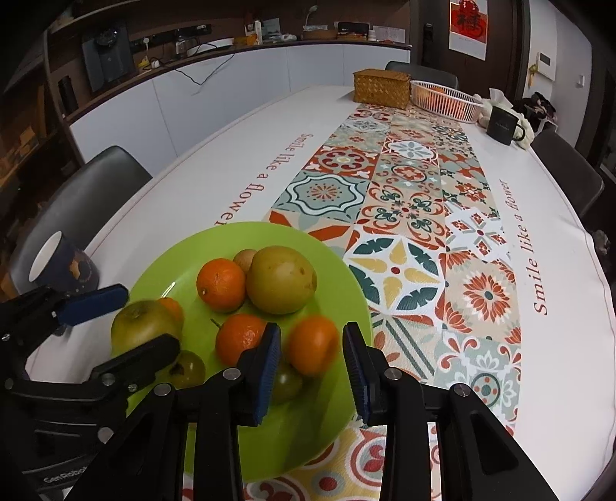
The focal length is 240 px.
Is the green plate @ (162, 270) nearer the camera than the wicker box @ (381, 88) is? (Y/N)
Y.
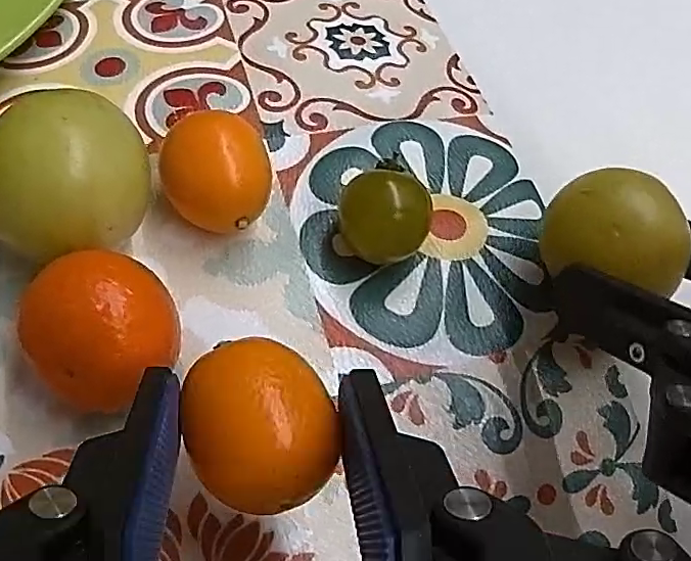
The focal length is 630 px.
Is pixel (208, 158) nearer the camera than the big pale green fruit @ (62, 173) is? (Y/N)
N.
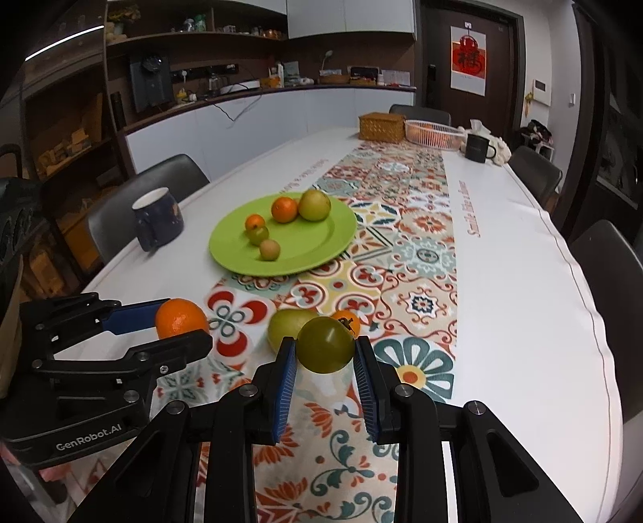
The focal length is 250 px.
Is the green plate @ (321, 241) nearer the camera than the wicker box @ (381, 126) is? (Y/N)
Y.
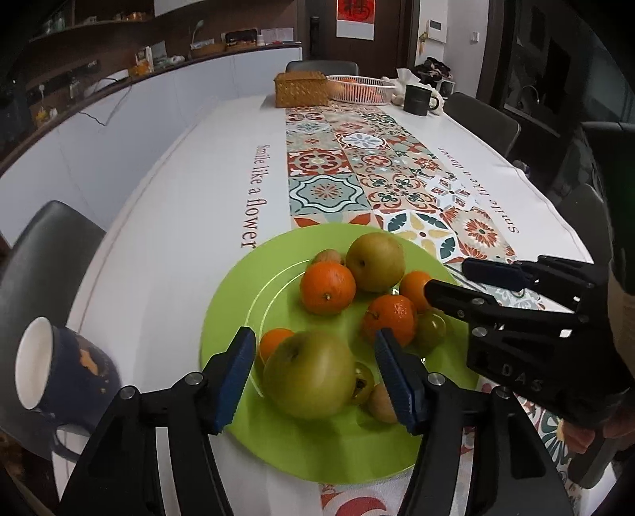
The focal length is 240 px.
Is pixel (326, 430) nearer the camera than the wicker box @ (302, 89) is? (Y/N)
Y.
